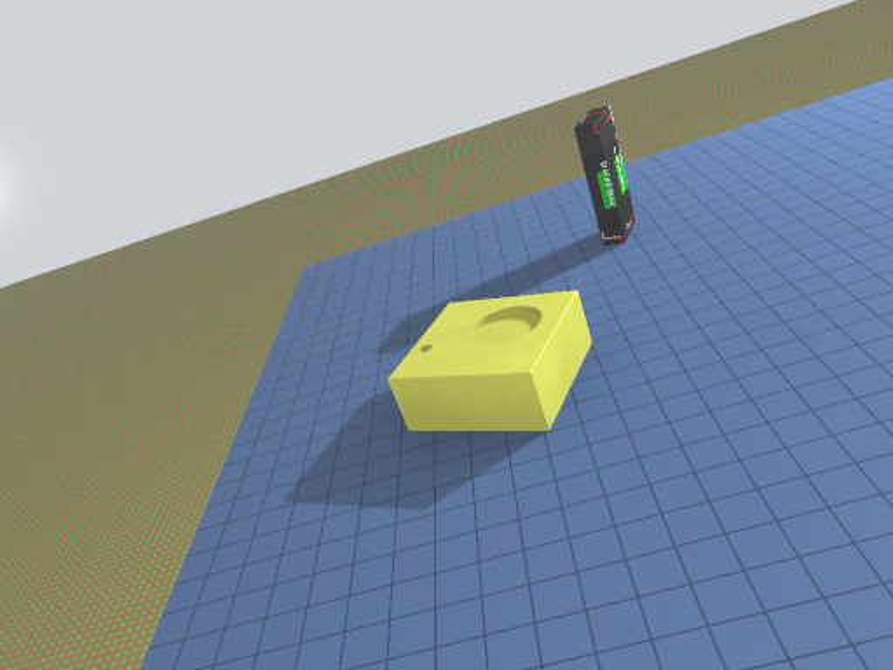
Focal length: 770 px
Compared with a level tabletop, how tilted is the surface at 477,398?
90 degrees
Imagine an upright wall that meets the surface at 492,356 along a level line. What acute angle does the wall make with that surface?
90 degrees
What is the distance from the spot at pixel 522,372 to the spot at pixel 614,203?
20.8 centimetres
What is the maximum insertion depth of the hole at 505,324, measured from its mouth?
0.4 centimetres
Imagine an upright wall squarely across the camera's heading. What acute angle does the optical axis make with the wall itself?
65 degrees
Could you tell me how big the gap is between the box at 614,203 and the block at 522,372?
12.9 centimetres
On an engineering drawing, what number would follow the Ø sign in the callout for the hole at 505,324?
3.9 centimetres
